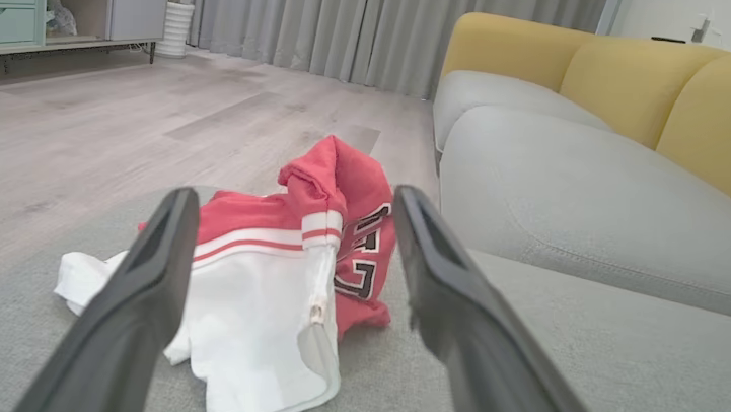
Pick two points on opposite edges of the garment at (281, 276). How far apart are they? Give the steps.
Real size ≈ 12.9 cm
Opposite edges: (240, 194), (337, 388)
Apparent size = √((337 - 240)² + (388 - 194)²) = 217 px
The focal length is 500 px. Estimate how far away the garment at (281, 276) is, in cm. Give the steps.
Depth = focal length × real size / apparent size = 500 × 12.9 / 217 = 29.7 cm
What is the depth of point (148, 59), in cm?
304.7
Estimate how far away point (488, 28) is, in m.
2.695
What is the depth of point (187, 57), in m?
3.373
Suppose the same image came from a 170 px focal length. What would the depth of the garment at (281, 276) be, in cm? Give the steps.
Depth = focal length × real size / apparent size = 170 × 12.9 / 217 = 10.1 cm
